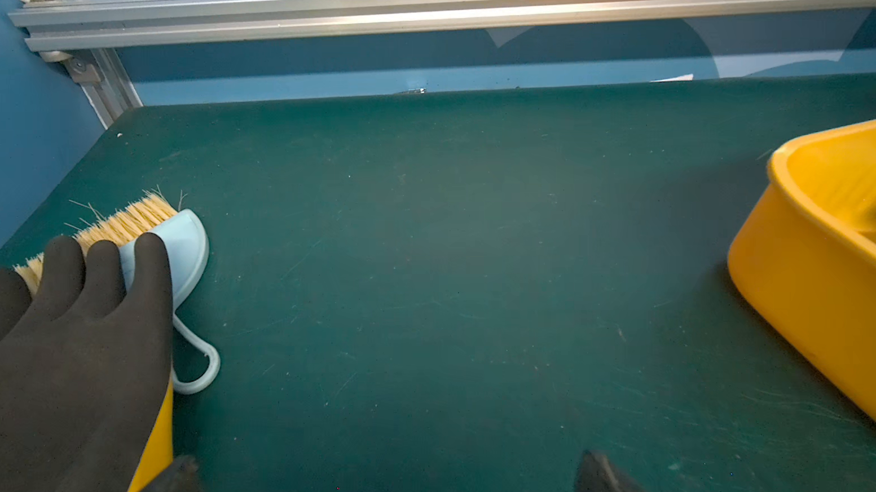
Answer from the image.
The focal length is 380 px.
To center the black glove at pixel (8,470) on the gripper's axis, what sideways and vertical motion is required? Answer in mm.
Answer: 131 mm left, then 38 mm down
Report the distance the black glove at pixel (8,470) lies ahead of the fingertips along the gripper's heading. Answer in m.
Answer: Approximately 0.020 m
